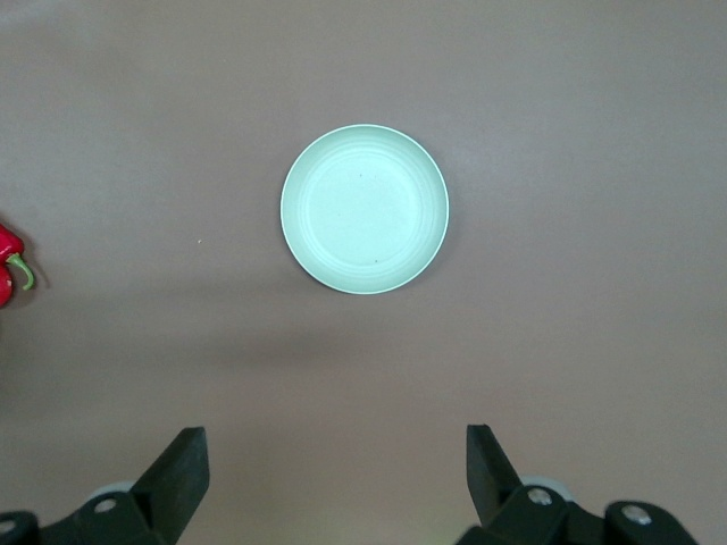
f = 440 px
depth to the point at (652, 110) - 58.2 centimetres
camera depth of the point at (80, 327) - 64.0 centimetres
depth at the point at (225, 332) - 63.5 centimetres
the point at (340, 516) depth - 67.1 centimetres
the point at (208, 259) camera depth - 62.2 centimetres
camera-to-point at (549, 457) distance - 65.2 centimetres
